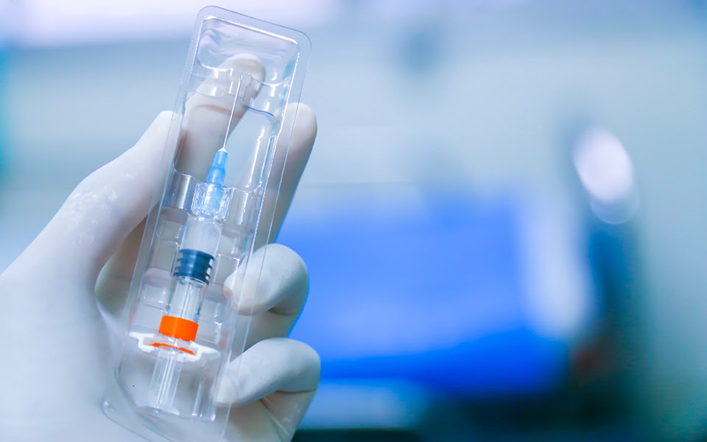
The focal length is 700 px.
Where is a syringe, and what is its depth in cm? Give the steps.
Location: (189, 286)
Opposite edges: (158, 407), (222, 149)
Span in pixels = √((222 - 158)² + (407 - 149)²) = 266 px
Real span ≈ 9.5 cm
Distance from the camera = focal length · real span / span in pixels = 700 · 9.5 / 266 = 25.0 cm
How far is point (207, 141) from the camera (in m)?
0.272
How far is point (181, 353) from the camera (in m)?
0.248
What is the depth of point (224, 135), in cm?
27.4
